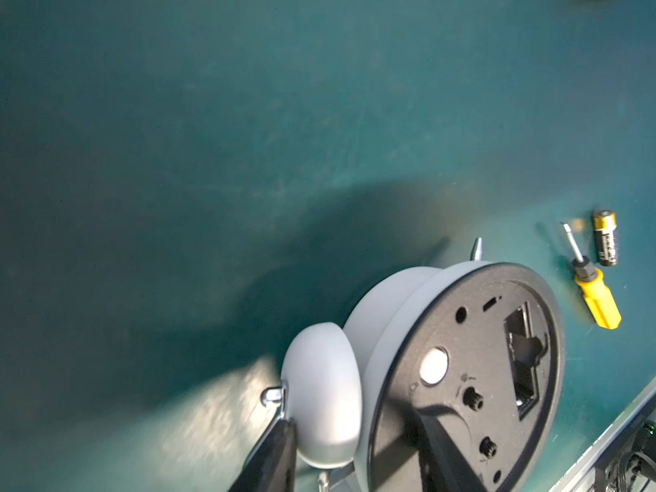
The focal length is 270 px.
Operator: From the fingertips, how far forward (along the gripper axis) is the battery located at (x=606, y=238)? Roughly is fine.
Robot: Around 0.16 metres to go.
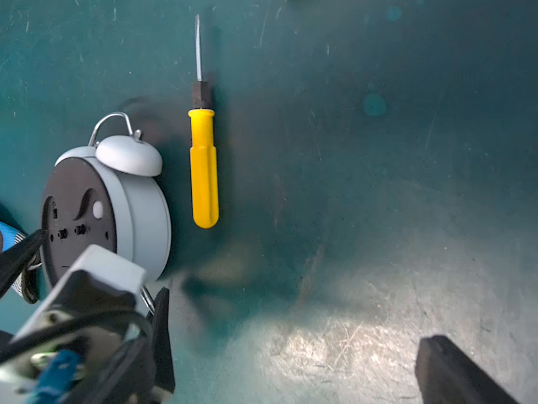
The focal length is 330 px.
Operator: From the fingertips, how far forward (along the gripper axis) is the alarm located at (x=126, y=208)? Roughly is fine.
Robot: Around 0.14 metres to go.
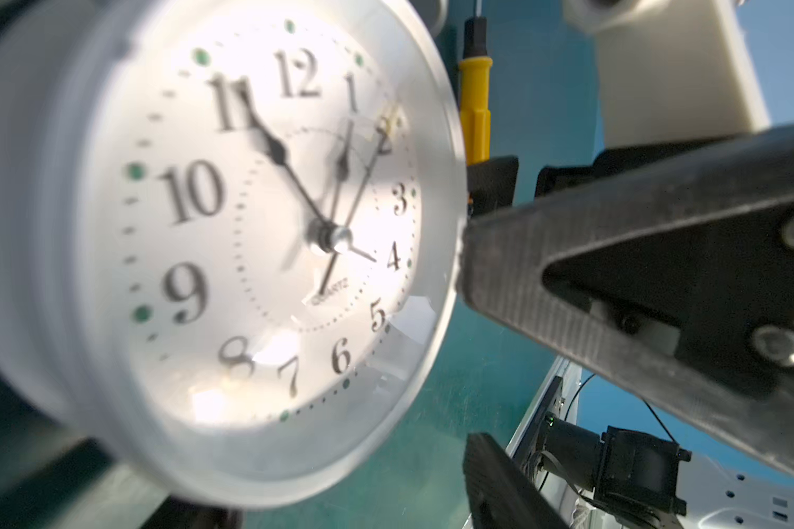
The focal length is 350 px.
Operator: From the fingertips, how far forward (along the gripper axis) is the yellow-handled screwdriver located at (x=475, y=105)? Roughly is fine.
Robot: Around 0.14 metres to go.
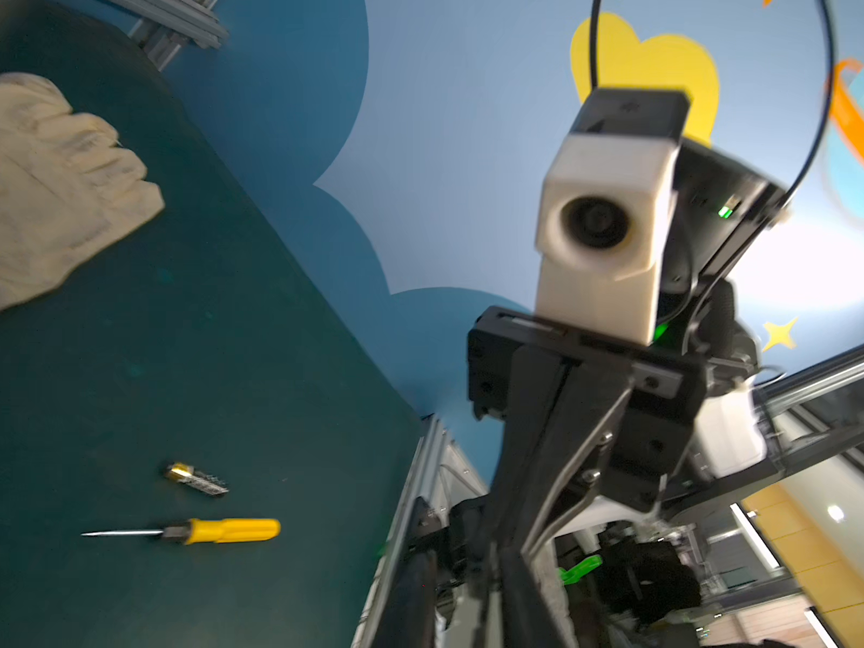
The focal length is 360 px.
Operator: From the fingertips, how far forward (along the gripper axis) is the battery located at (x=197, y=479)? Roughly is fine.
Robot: Around 0.17 metres to go.
